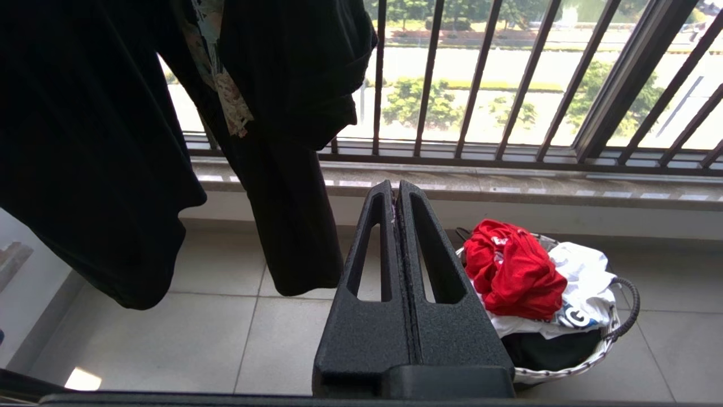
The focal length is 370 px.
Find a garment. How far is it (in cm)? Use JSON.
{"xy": [518, 283], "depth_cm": 68.0}
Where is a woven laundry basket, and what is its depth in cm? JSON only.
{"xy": [540, 375], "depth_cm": 64.8}
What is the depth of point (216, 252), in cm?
125.0
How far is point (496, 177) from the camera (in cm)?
122.9
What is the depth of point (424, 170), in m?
1.25
